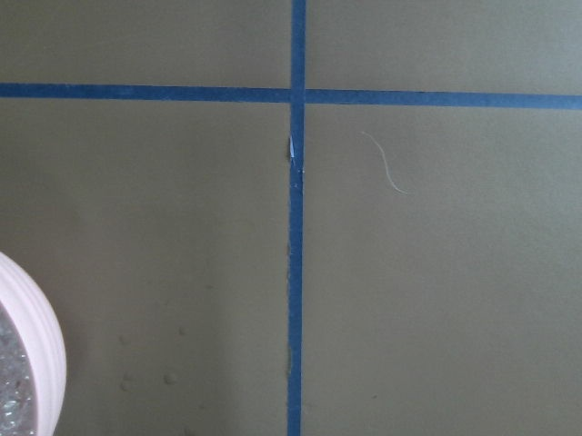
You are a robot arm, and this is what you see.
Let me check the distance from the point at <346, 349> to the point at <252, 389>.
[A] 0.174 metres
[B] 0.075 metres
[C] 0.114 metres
B
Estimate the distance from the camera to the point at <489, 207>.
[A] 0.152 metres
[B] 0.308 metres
B
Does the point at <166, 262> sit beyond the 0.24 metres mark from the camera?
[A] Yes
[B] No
A
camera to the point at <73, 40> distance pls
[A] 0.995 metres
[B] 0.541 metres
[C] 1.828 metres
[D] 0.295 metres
D
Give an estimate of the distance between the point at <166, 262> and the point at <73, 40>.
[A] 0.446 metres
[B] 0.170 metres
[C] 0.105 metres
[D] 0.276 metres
B
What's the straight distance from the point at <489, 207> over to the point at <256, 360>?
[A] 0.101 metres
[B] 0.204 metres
B
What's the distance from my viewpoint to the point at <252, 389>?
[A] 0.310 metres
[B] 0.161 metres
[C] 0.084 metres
A
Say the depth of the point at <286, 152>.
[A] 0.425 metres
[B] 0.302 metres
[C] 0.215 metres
B
